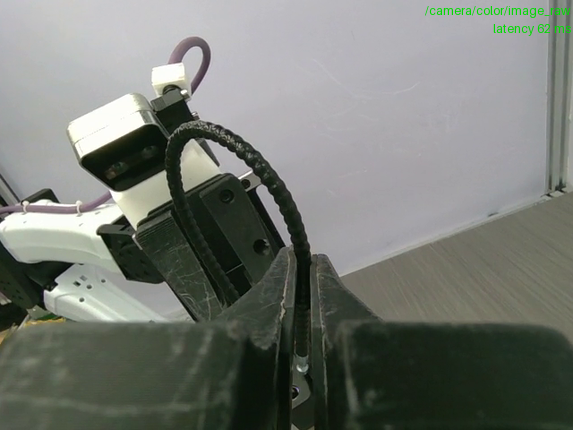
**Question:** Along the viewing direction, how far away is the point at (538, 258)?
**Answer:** 25.3 inches

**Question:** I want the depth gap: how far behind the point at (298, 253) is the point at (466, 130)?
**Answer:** 24.7 inches

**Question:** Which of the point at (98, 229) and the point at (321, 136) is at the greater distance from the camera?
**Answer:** The point at (321, 136)

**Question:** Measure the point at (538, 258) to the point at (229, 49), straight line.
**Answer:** 24.9 inches

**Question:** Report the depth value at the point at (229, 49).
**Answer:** 25.0 inches

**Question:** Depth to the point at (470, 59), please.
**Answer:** 27.3 inches

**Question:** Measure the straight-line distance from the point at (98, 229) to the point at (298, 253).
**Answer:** 11.7 inches

